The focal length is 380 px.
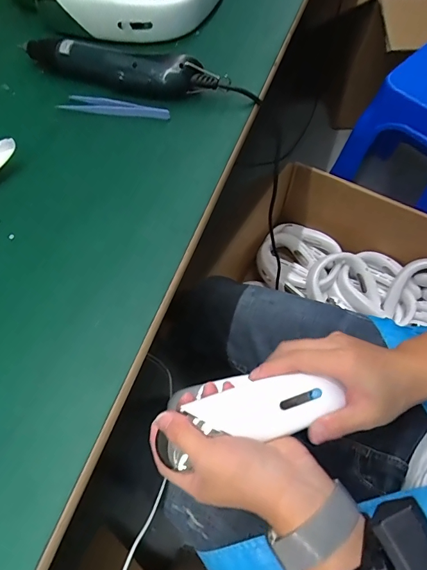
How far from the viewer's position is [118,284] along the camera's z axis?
392 mm

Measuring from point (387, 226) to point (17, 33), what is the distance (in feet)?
3.083

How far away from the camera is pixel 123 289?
1.293 ft

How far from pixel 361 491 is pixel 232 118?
1.314 ft

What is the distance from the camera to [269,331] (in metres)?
0.525

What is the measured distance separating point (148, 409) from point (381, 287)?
0.839 metres

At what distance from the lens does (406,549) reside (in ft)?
0.769

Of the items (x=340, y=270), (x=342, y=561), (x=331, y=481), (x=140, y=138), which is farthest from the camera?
(x=340, y=270)

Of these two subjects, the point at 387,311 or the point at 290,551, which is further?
the point at 387,311

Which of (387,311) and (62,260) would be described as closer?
(62,260)

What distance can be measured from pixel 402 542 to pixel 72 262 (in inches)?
13.63

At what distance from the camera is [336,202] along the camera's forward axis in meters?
1.084

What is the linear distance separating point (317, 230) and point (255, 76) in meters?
0.593

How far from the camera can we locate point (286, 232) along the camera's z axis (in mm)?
1180

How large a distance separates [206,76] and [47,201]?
0.727ft

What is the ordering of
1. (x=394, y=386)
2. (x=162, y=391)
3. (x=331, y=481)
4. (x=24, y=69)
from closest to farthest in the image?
(x=331, y=481), (x=394, y=386), (x=24, y=69), (x=162, y=391)

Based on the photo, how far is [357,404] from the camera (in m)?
0.322

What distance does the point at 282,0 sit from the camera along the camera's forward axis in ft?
1.912

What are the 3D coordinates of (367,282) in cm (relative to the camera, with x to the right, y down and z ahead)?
(45.8, -0.7, 112.2)

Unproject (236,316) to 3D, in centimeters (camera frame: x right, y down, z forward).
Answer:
(3.4, 4.6, 56.4)

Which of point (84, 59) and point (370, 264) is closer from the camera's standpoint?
point (84, 59)

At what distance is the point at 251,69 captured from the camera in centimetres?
67.3

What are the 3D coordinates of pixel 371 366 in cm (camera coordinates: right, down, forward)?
(13.7, 7.0, 32.8)
